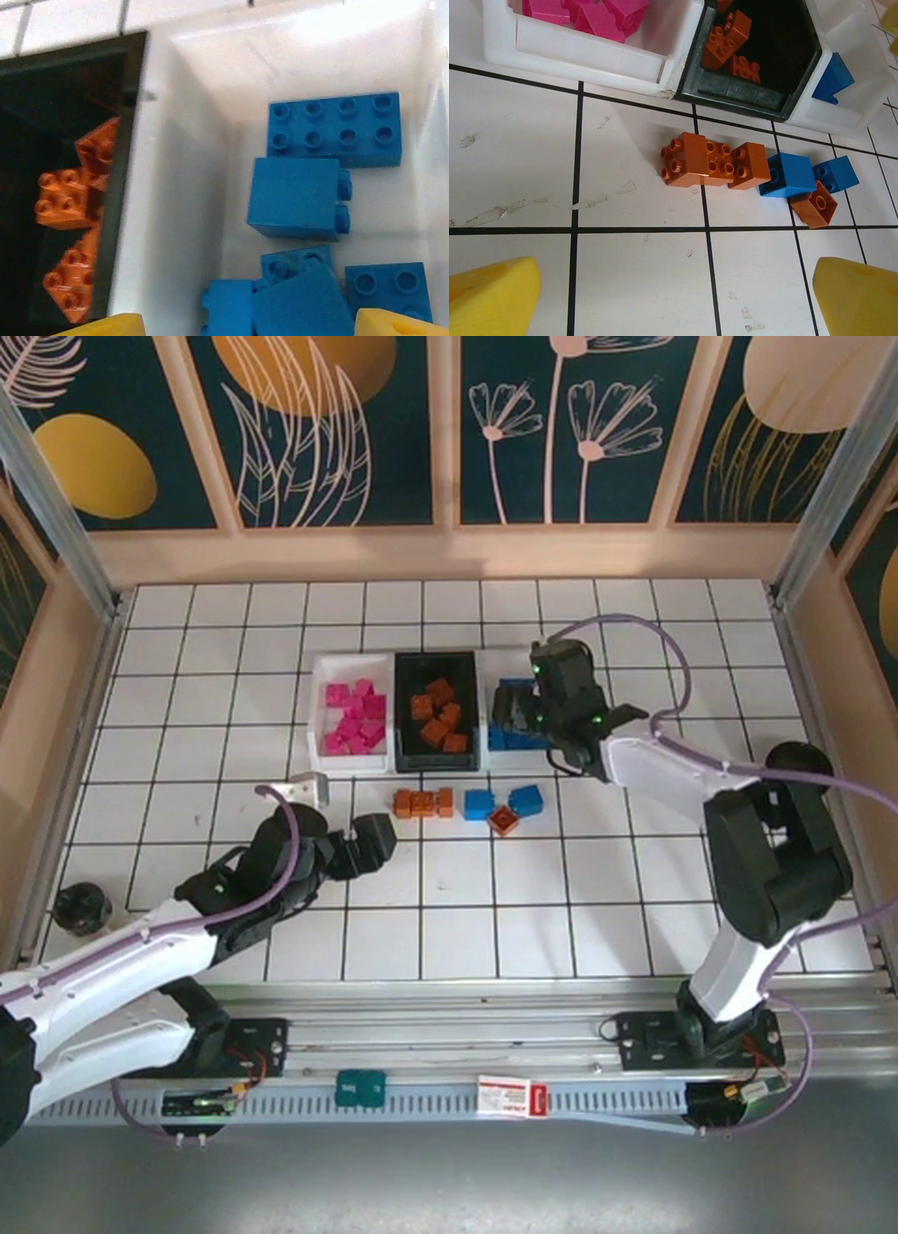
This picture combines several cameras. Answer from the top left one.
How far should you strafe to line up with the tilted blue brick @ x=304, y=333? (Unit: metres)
right by 0.020 m
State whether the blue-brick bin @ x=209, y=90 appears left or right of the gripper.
left
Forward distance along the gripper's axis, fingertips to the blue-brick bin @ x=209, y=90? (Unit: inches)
5.1 in
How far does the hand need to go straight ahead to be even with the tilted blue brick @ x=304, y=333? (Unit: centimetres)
3.0 cm
